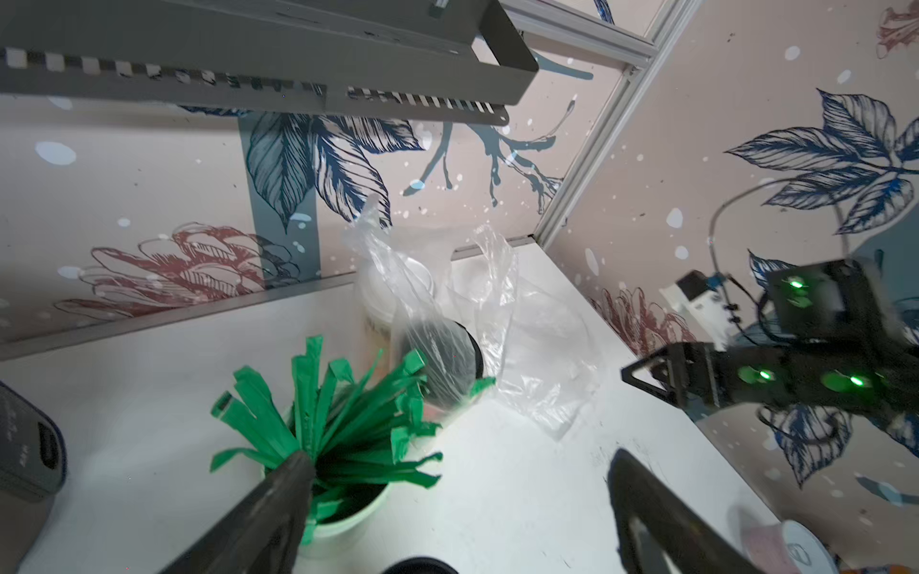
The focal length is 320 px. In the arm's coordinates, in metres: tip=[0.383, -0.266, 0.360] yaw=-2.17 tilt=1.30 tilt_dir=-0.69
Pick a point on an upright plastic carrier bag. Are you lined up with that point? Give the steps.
Upright plastic carrier bag: pixel (442, 347)
Going straight down, the gripper lands: below the image
Offset right in the image ≈ 0.022 m
Offset up in the image ≈ 0.118 m
Image right, in the arm's axes = (cos(yaw), sin(yaw)) = (cos(-2.17), sin(-2.17)) = (-0.564, -0.826)
Image up, in the arm's axes = (-sin(yaw), cos(yaw)) = (0.826, -0.564)
Move = offset right × image right + offset up × image up = 0.022 × (-0.564, -0.826) + 0.118 × (0.826, -0.564) = (0.085, -0.085) m
Target = tip + move = (0.383, -0.266) + (0.085, -0.085) = (0.468, -0.351) m
Distance to move = √(0.085² + (-0.085)²) = 0.120 m
Lined up (within 0.02 m)? 0.120 ≥ 0.02, so no
